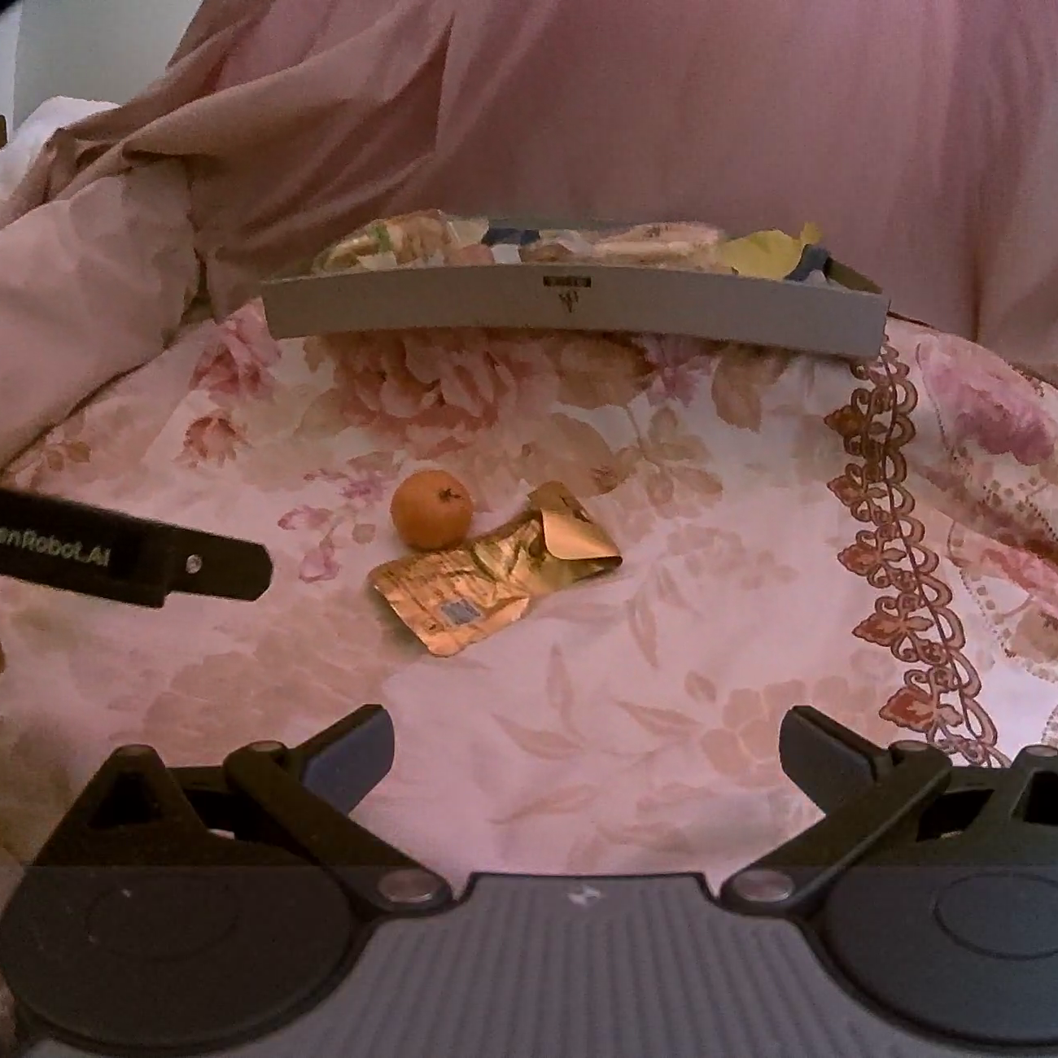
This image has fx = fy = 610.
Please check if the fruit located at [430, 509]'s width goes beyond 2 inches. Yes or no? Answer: No.
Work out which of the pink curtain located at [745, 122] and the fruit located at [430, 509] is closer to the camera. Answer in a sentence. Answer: Of the fruit located at [430, 509] and the pink curtain located at [745, 122], the one nearer the lens is the fruit.
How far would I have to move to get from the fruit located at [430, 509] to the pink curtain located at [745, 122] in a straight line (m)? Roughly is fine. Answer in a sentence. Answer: The estimated distance from the pink curtain located at [745, 122] to the fruit located at [430, 509] is 0.47 metres.
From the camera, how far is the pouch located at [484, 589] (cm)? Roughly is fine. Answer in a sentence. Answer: The z-distance from the camera to the pouch located at [484, 589] is 23 centimetres.
